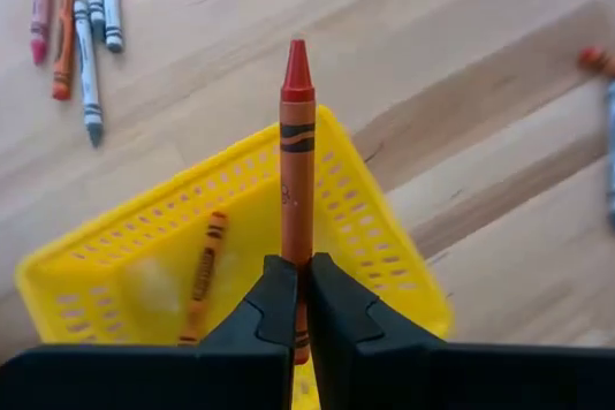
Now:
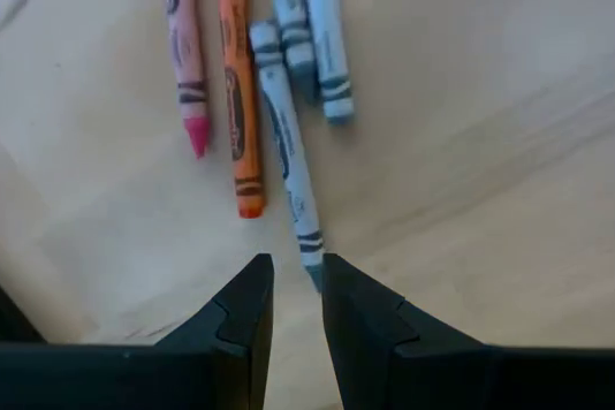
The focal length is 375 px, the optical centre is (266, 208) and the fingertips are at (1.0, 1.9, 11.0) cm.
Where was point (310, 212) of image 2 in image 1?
[93, 92]
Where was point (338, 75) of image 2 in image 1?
[113, 25]
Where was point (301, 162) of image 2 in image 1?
[91, 66]
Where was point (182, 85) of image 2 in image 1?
[34, 24]
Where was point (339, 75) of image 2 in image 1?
[114, 25]
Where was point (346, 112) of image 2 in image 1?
[115, 41]
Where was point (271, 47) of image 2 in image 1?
[83, 11]
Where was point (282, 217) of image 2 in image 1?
[78, 100]
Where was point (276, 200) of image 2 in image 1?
[76, 89]
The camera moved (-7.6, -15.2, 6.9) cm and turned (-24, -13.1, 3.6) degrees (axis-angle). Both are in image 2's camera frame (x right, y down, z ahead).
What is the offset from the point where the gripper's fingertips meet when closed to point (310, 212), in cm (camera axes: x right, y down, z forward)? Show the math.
Same point in image 1: (93, 92)
Lens distortion: small
With the camera's turn undone = (93, 92) rotated by (24, 13.1, -3.6) degrees = (148, -87)
Parallax in y = -87 - 212 = -299 px
Pixels from centre = -87 - 208 = -295 px
Depth = (focal length * move down - pixels from centre * move ahead) / parallax = (375 * (-15.2) - (-295) * 6.9) / (-299) = (-5700 - (-2035.5)) / (-299) = -3664.5 / (-299) = 12.3 cm
Right of the camera = (x - centre x) * depth / focal length = (310 - 266) * 12.3 / 375 = 1.4 cm
Down from the camera = (y - centre y) * depth / focal length = (212 - 208) * 12.3 / 375 = 0.1 cm
From the fingertips = (right, down, depth) - fingertips = (1.4, 0.1, 12.3) - (1.0, 1.9, 11.0) = (0.4, -1.8, 1.3) cm
Between the fingers? no
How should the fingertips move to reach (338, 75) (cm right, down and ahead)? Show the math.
Same point in image 1: (113, 25)
Lens distortion: small
With the camera's turn undone = (113, 25) rotated by (24, 13.1, -3.6) degrees = (151, -195)
Parallax in y = -195 - 75 = -270 px
Pixels from centre = -195 - 208 = -403 px
Depth = (focal length * move down - pixels from centre * move ahead) / parallax = (375 * (-15.2) - (-403) * 6.9) / (-270) = (-5700 - (-2780.7)) / (-270) = -2919.3 / (-270) = 10.8 cm
Right of the camera = (x - centre x) * depth / focal length = (338 - 266) * 10.8 / 375 = 2.1 cm
Down from the camera = (y - centre y) * depth / focal length = (75 - 208) * 10.8 / 375 = -3.8 cm
From the fingertips = (right, down, depth) - fingertips = (2.1, -3.8, 10.8) - (1.0, 1.9, 11.0) = (1.1, -5.7, -0.2) cm
Between the fingers? no
